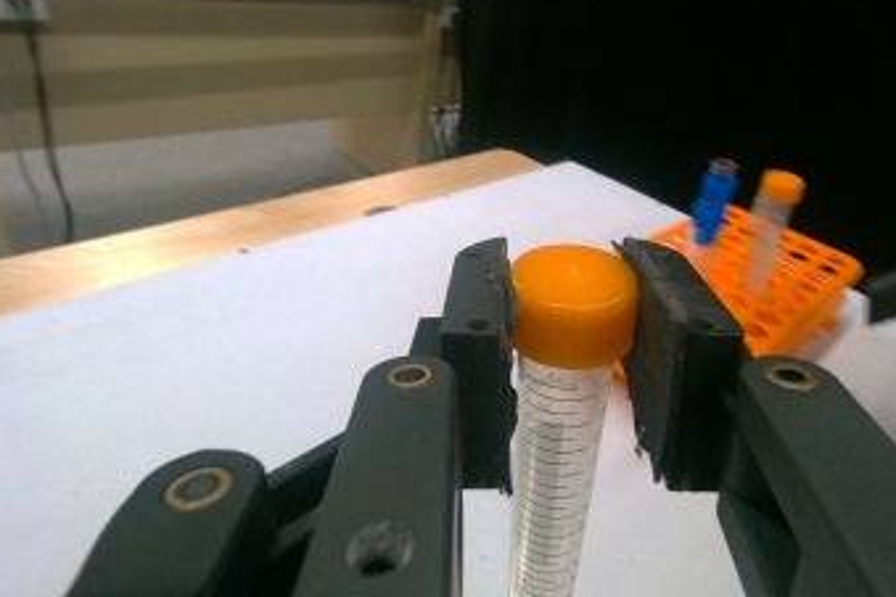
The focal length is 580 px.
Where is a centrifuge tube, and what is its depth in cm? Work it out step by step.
Position in the image: (778, 199)
Edge pixels: (746, 276), (787, 173)
Span in the image = √((787 - 746)² + (276 - 173)²) = 111 px
Real span ≈ 7.1 cm
Depth = focal length × real span / span in the image = 580 × 7.1 / 111 = 37.1 cm
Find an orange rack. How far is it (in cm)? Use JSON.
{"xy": [786, 315], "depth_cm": 36.3}
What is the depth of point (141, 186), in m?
1.77
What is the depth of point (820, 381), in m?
0.07
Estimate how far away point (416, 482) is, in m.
0.05
